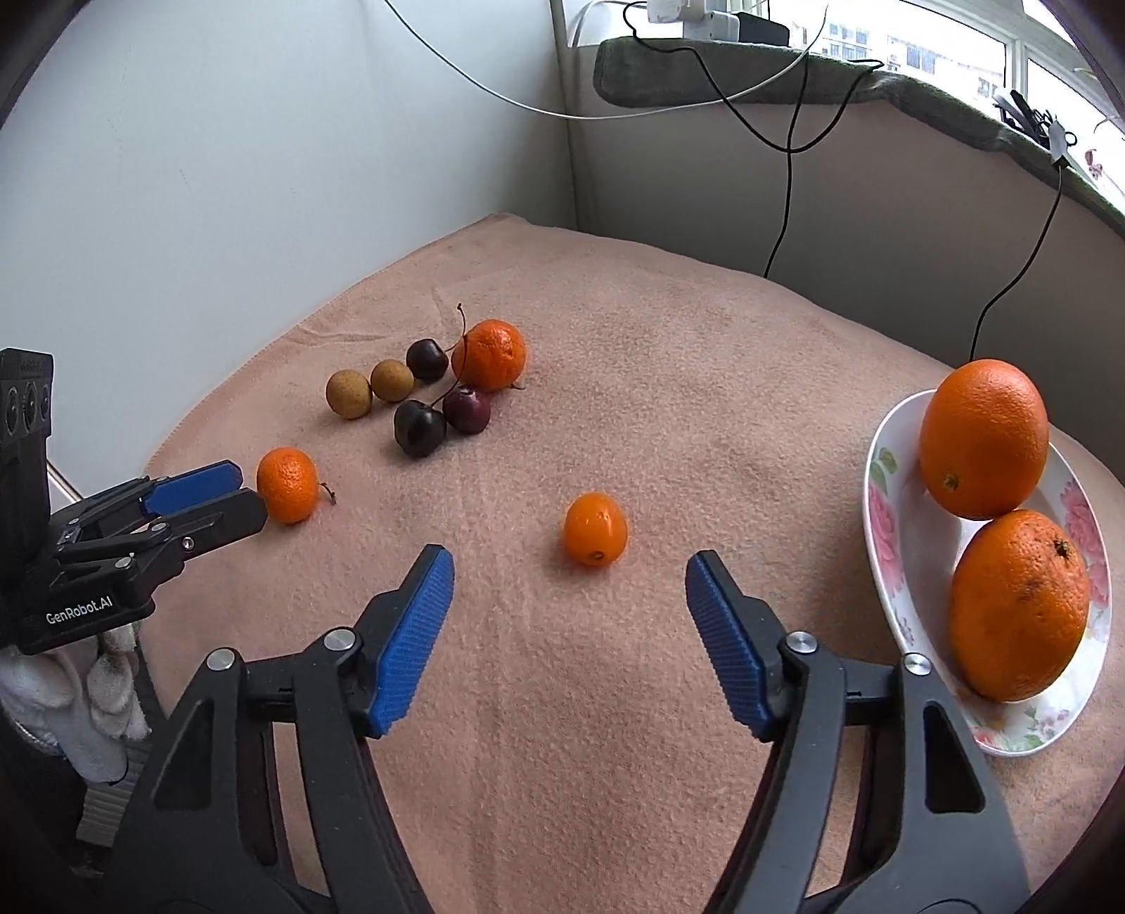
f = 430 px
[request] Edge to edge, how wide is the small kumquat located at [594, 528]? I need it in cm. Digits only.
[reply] 2.5
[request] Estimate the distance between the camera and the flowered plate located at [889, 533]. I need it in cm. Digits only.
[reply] 12.6
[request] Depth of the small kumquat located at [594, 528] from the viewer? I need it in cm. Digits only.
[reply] 15.1
